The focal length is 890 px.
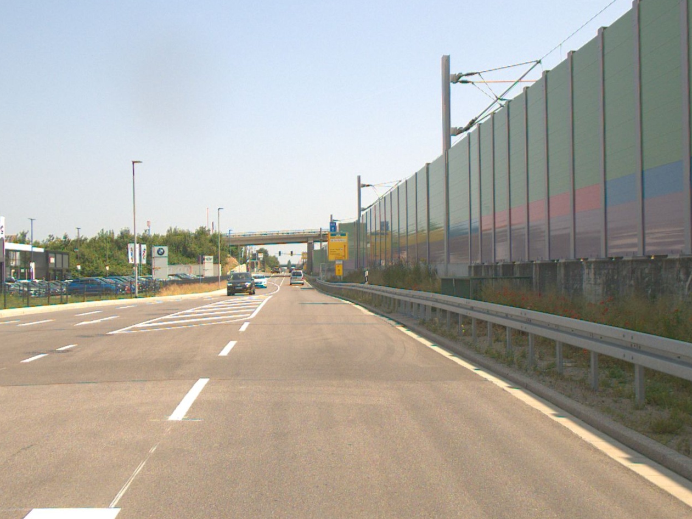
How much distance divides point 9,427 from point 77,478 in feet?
8.12

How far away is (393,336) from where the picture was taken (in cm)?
1901

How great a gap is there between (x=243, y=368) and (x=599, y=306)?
22.8 ft

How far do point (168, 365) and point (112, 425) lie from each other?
16.4 ft

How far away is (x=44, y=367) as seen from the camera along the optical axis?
524 inches

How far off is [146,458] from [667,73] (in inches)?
483

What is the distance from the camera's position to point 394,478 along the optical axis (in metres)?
6.37

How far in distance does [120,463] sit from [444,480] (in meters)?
2.46

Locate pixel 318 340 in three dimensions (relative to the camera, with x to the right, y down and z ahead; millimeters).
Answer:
(-572, 1582, 18197)

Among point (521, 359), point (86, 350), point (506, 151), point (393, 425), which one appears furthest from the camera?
point (506, 151)

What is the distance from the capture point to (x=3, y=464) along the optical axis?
672 cm

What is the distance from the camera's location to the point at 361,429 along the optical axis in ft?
26.2

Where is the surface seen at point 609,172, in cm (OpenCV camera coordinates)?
(546, -171, 1849)

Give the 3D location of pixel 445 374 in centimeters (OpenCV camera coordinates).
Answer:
(135, 149, 1214)

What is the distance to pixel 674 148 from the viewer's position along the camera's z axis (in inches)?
609

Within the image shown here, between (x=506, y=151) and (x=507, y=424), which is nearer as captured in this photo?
(x=507, y=424)

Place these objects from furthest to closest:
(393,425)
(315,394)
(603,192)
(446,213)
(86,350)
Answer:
1. (446,213)
2. (603,192)
3. (86,350)
4. (315,394)
5. (393,425)

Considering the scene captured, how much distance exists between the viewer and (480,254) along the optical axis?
30.8 metres

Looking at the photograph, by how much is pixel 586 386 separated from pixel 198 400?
446cm

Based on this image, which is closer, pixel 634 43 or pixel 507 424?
pixel 507 424

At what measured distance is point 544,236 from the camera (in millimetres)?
23222

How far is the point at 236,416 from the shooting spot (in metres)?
8.58

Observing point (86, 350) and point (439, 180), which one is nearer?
point (86, 350)
